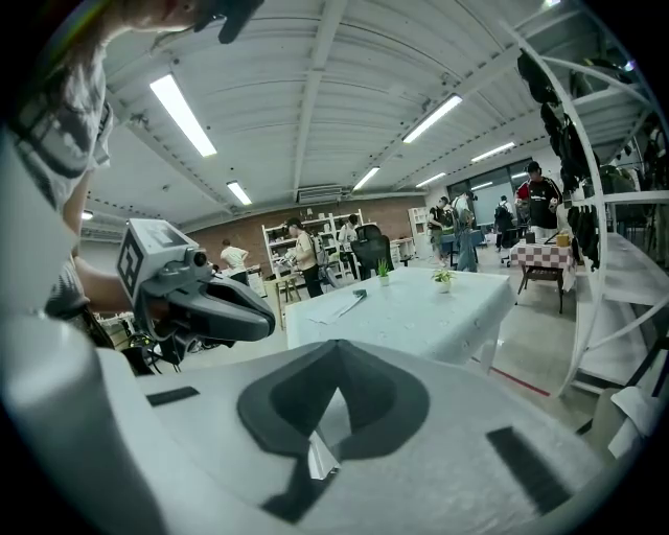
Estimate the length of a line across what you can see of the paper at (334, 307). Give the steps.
Real size ≈ 23.6 cm
Edge pixels: (307, 318), (361, 297)
Size in pixels = √((361 - 307)² + (318 - 297)²) = 58 px
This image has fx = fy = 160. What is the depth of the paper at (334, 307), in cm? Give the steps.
Depth = focal length × real size / size in pixels = 160 × 23.6 / 58 = 65.1 cm
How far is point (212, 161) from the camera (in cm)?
204.2
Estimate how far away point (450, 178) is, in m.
4.394
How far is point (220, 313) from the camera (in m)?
0.117
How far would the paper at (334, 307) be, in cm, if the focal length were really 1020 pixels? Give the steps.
Depth = focal length × real size / size in pixels = 1020 × 23.6 / 58 = 415.0 cm
